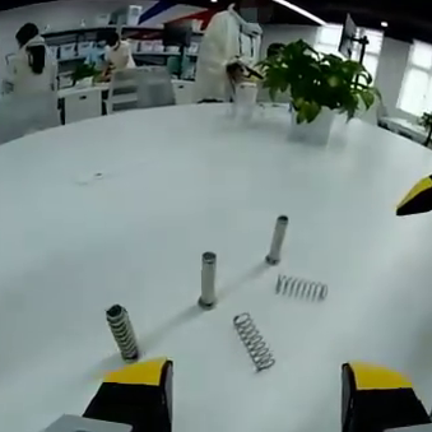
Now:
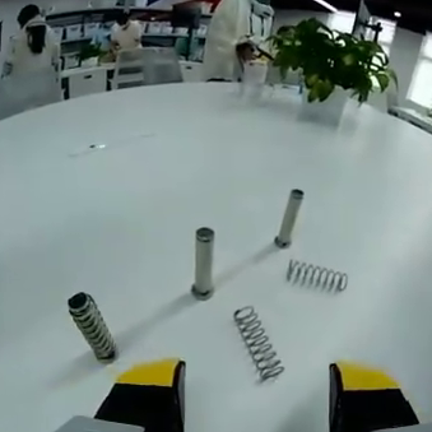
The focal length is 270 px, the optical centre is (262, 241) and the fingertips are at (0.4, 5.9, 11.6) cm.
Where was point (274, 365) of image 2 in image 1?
[267, 358]
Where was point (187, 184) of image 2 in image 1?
[188, 210]
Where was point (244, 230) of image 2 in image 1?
[238, 248]
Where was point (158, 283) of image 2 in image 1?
[165, 298]
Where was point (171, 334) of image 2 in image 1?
[182, 338]
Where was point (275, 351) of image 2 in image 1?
[268, 347]
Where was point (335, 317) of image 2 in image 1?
[318, 321]
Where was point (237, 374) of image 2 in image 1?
[237, 368]
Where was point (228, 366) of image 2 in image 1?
[229, 362]
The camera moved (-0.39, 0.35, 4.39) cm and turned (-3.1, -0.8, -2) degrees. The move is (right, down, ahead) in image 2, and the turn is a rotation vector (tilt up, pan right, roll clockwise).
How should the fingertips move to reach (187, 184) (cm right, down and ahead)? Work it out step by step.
Same point in image 1: (188, 210)
Lens distortion: small
With the camera's turn undone = (188, 210) rotated by (3.1, 0.8, 2) degrees = (193, 193)
Shift in y = 193 − 184 = 9 px, too small to triangulate
Estimated depth ≈ 32.1 cm
Right of the camera ≈ -9.3 cm
Down from the camera ≈ -7.2 cm
Offset = (right, down, depth) − fingertips = (-9.3, -7.2, 32.1) − (0.4, 5.9, 11.6) = (-9.7, -13.1, 20.5) cm
Between the fingers? no
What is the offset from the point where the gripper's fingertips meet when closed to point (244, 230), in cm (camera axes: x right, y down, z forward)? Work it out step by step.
Same point in image 1: (238, 248)
Lens distortion: small
With the camera's turn undone = (238, 248) rotated by (3.1, 0.8, 2) degrees = (242, 233)
Shift in y = 233 − 230 = 3 px, too small to triangulate
Estimated depth ≈ 27.0 cm
Right of the camera = (x − centre x) × depth / focal length = (244 − 262) × 27.0 / 270 = -1.8 cm
Down from the camera = (y − centre y) × depth / focal length = (230 − 241) × 27.0 / 270 = -1.1 cm
Offset = (right, down, depth) − fingertips = (-1.8, -1.1, 27.0) − (0.4, 5.9, 11.6) = (-2.2, -7.0, 15.4) cm
Between the fingers? no
